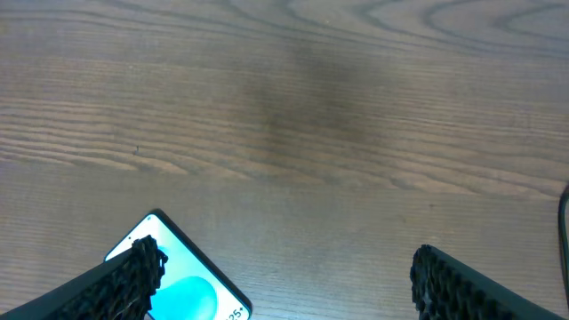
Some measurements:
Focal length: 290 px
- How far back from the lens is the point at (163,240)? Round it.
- 0.31 m.
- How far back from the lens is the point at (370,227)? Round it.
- 0.33 m.
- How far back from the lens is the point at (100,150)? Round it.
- 0.35 m.
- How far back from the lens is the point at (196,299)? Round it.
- 0.30 m.
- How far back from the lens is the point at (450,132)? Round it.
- 0.36 m.
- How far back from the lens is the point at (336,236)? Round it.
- 0.33 m.
